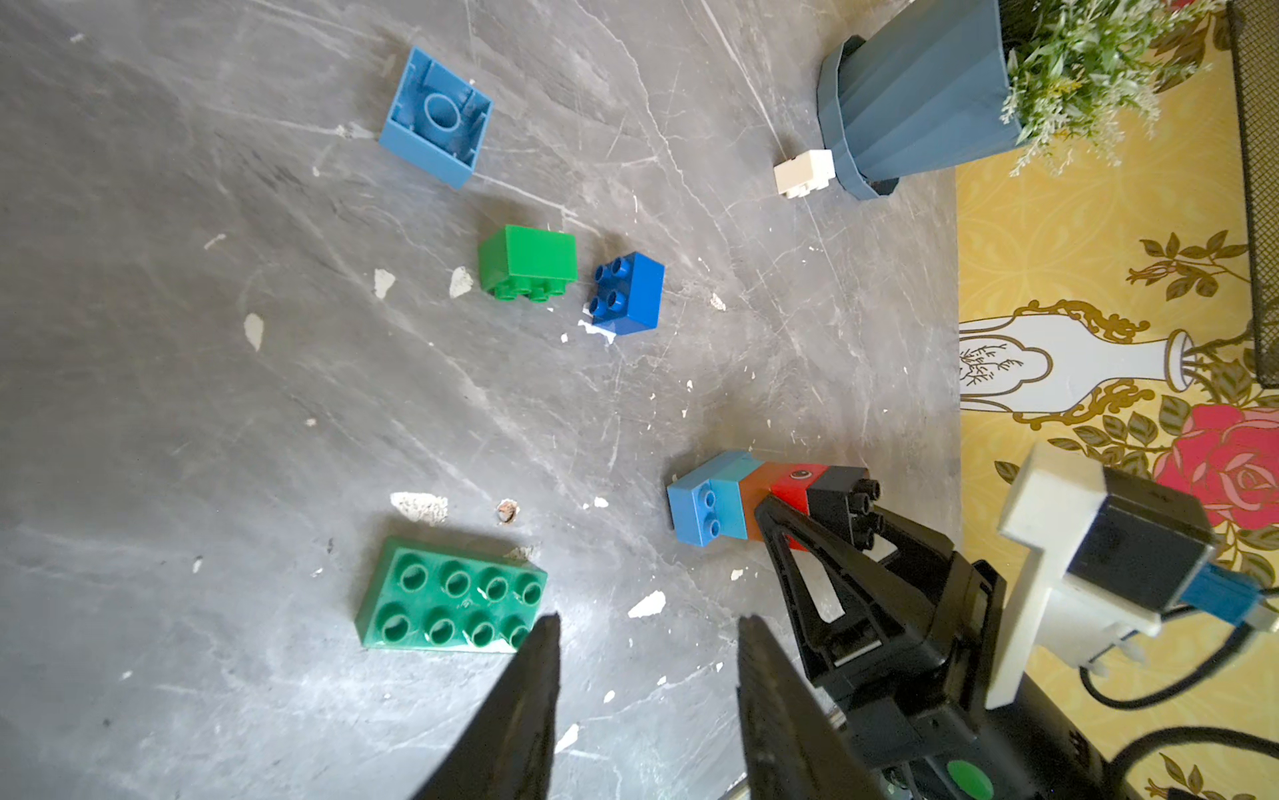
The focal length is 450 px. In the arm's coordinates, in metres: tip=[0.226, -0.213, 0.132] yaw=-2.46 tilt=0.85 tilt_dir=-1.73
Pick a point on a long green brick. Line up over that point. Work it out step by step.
Long green brick: pixel (449, 599)
Going straight down, the gripper lands at: (454, 531)
Gap right in the picture ≈ -0.007 m
Gap up in the picture ≈ -0.020 m
Picture right, in the arm's axes = (cos(yaw), sin(yaw)) = (cos(-2.46), sin(-2.46)) = (-0.777, -0.630)
Picture up, in the arm's axes = (-sin(yaw), cos(yaw)) = (0.630, -0.777)
Move = gap right * picture right + gap up * picture up = -0.007 * (-0.777, -0.630) + (-0.020) * (0.630, -0.777) = (-0.007, 0.020) m
Target = tip + move = (0.226, -0.213) + (-0.007, 0.020) = (0.219, -0.193) m
Distance to move = sqrt((-0.007)^2 + 0.020^2) = 0.021 m
Lined up before the move (within 0.02 m)? 0.021 >= 0.02, so no
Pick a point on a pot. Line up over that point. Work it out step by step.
Pot: pixel (914, 103)
Going straight down, the gripper lands at: (454, 531)
Gap right in the picture ≈ 0.312 m
Gap up in the picture ≈ 0.269 m
Picture right, in the arm's axes = (cos(yaw), sin(yaw)) = (cos(-2.46), sin(-2.46)) = (-0.777, -0.630)
Picture up, in the arm's axes = (-sin(yaw), cos(yaw)) = (0.630, -0.777)
Move = gap right * picture right + gap up * picture up = 0.312 * (-0.777, -0.630) + 0.269 * (0.630, -0.777) = (-0.073, -0.406) m
Target = tip + move = (0.226, -0.213) + (-0.073, -0.406) = (0.153, -0.619) m
Distance to move = sqrt((-0.073)^2 + (-0.406)^2) = 0.413 m
Lined up before the move (within 0.02 m)? 0.413 >= 0.02, so no
